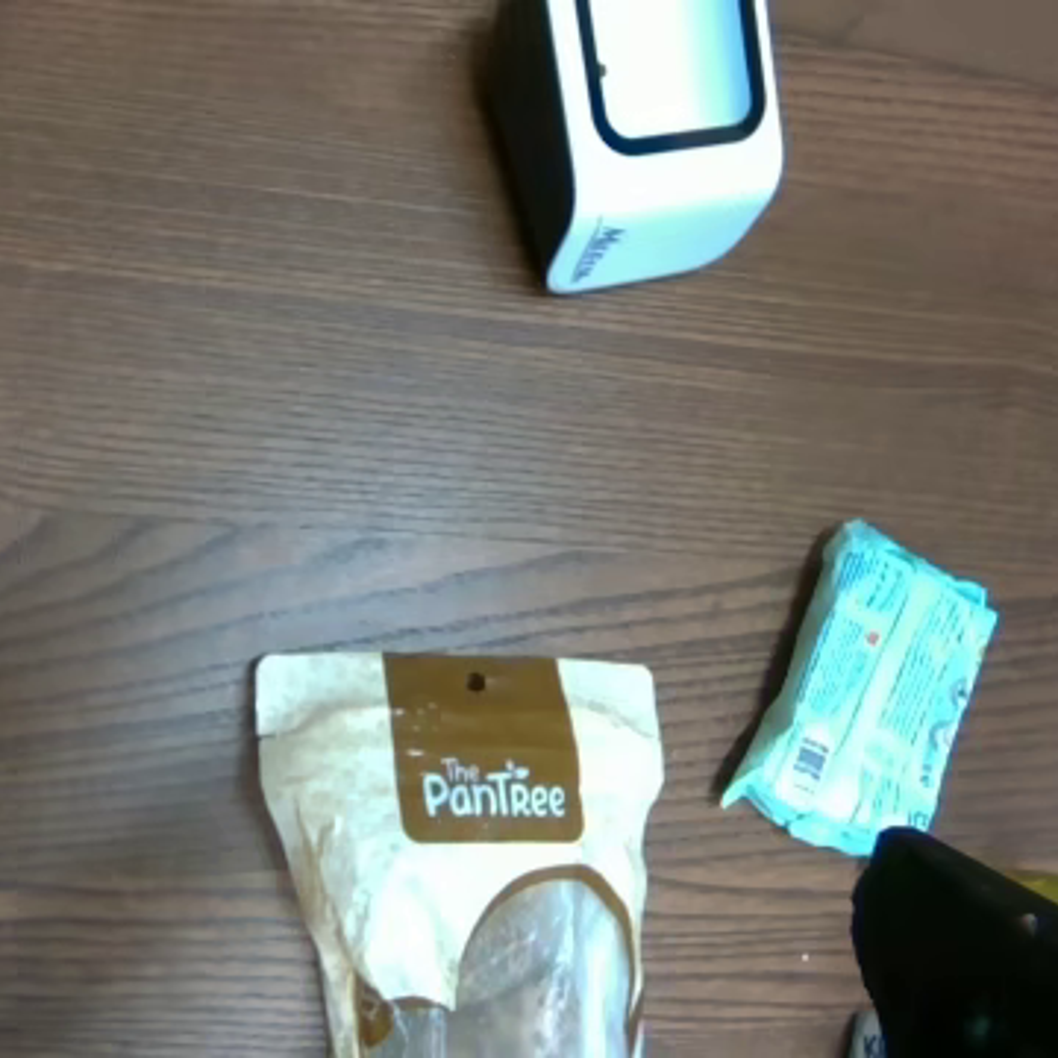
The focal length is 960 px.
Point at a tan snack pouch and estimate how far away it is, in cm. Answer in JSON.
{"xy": [462, 768], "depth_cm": 31.6}
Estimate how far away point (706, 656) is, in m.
0.38
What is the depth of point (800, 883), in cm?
37.1
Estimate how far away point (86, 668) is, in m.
0.32
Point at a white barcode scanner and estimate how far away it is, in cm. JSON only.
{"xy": [633, 101], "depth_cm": 32.9}
